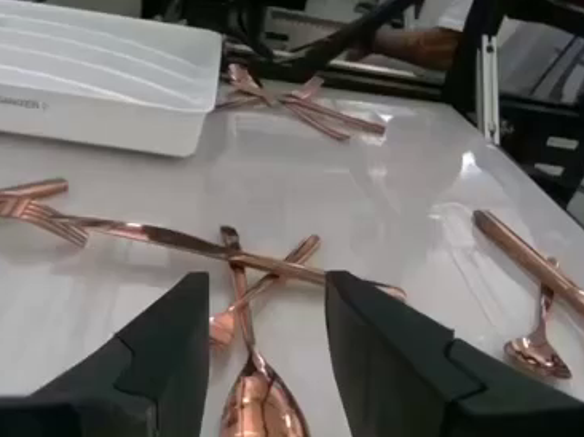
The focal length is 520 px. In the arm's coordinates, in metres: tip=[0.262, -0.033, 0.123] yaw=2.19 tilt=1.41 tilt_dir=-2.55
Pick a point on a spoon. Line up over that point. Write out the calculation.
Spoon: pixel (532, 353)
Where the gripper would land: below the image
Gap right in the image ~ 0.178 m
Gap up in the image ~ 0.124 m
Image right, in the arm's axes = (cos(yaw), sin(yaw)) = (cos(2.19), sin(2.19)) = (-0.580, 0.814)
Image up, in the arm's axes = (-sin(yaw), cos(yaw)) = (-0.814, -0.580)
Move = gap right * image right + gap up * image up = 0.178 * (-0.580, 0.814) + 0.124 * (-0.814, -0.580) = (-0.204, 0.073) m
New position = tip + move = (0.262, -0.033) + (-0.204, 0.073) = (0.058, 0.040) m
Length of the move = sqrt((-0.204)**2 + 0.073**2) = 0.217 m
Lined up to begin with (within 0.02 m)? 0.217 >= 0.02, so no
